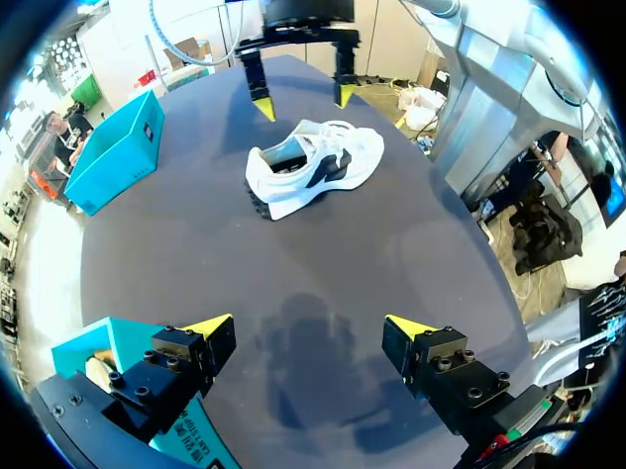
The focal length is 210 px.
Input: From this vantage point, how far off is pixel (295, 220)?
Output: About 359 mm from the camera.
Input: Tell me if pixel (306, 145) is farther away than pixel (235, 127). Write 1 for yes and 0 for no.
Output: 0
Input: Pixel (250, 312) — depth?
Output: Maybe 290 mm.
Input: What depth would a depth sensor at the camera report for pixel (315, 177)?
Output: 322 mm.
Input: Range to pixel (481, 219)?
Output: 880 mm or so.
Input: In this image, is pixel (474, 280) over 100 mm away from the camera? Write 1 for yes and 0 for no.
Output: 1
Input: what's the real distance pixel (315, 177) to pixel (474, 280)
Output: About 361 mm.
